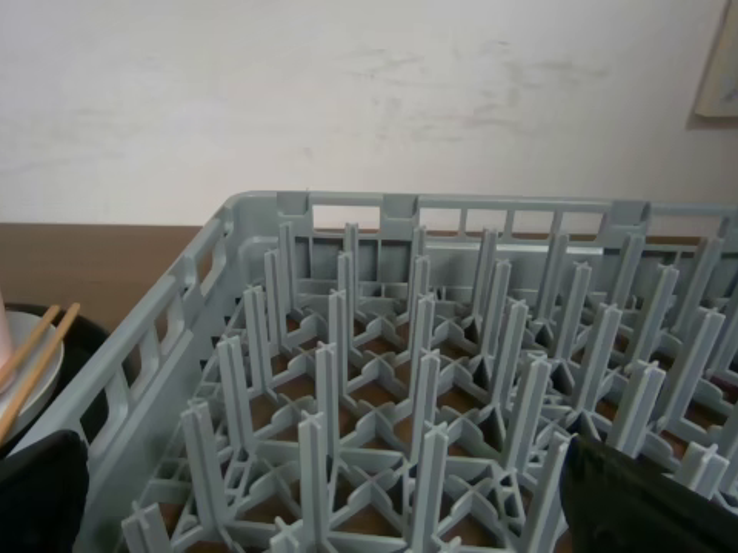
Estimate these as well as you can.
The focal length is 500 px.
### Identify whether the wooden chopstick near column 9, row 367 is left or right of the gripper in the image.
left

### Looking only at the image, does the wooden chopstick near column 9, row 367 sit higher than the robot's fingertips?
yes

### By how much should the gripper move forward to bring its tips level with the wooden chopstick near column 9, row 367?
about 21.3 cm

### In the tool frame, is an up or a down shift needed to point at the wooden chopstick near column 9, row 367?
down

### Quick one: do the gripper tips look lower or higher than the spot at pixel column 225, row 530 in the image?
higher

